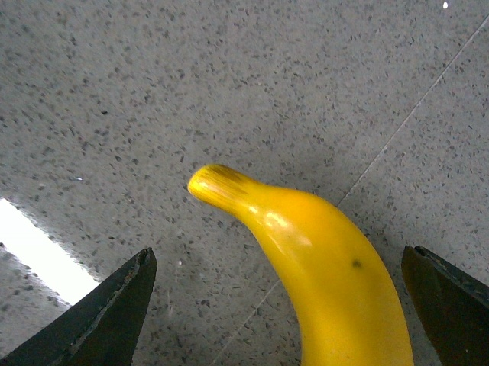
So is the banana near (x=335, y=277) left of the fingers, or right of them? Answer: right
